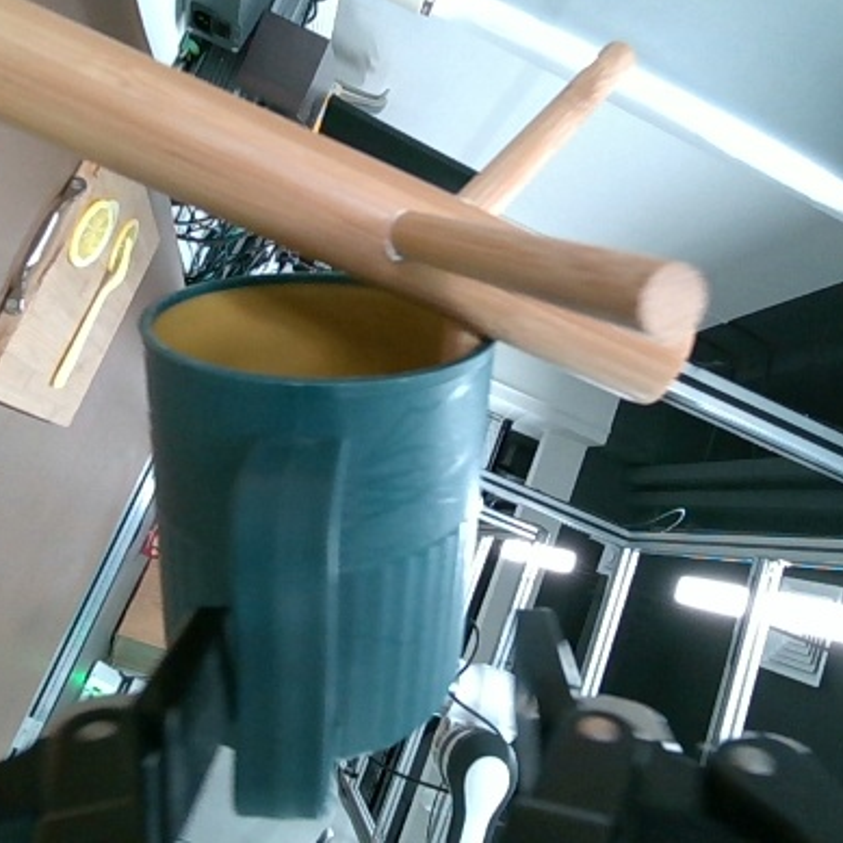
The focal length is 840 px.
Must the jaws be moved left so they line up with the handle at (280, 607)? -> Yes.
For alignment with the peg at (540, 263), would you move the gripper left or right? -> Right, as far as I can tell.
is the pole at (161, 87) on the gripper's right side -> No.
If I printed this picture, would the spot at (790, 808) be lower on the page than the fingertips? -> Yes.
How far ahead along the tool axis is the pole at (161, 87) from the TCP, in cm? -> Still 0.8 centimetres.
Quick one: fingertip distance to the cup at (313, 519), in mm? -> Around 34 millimetres to the cup at (313, 519).
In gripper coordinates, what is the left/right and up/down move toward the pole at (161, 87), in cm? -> It's 4.1 centimetres left and 11.0 centimetres up in the gripper's frame.
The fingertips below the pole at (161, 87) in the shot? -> Yes.
